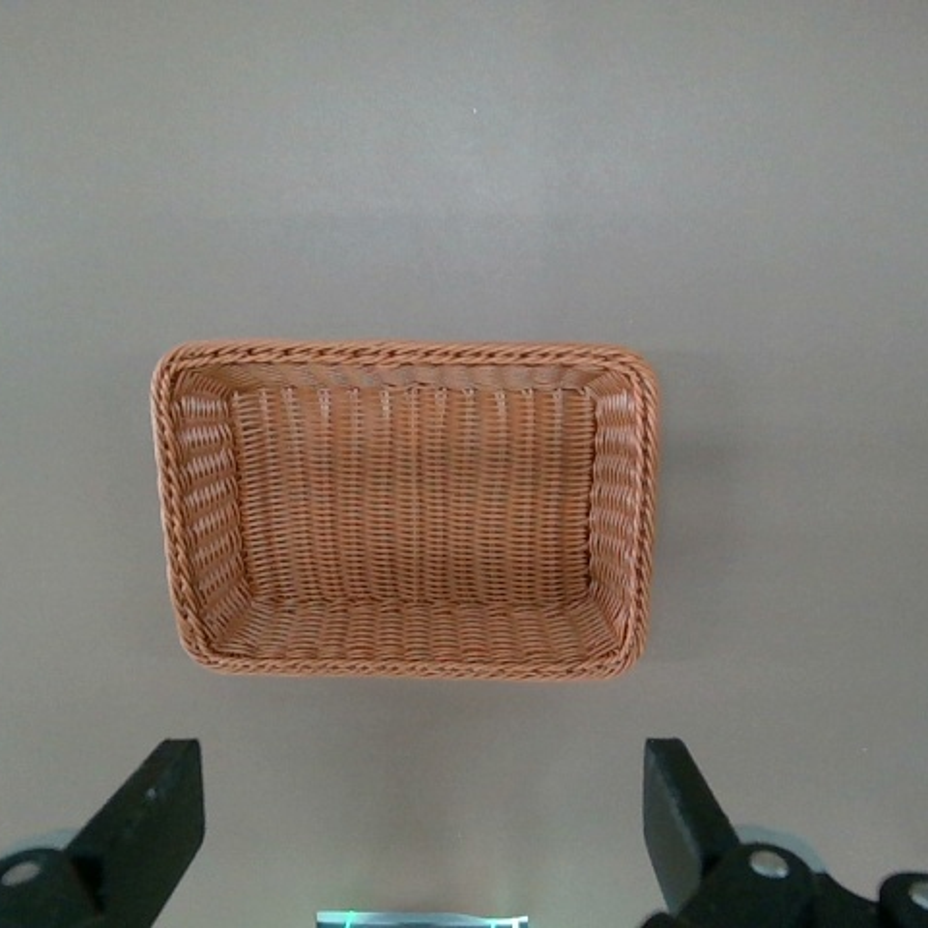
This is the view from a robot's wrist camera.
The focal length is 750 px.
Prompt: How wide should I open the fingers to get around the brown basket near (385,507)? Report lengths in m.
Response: roughly 0.237 m

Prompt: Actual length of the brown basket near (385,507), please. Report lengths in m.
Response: Probably 0.337 m.

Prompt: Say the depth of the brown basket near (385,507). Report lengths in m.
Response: It's about 0.577 m away.

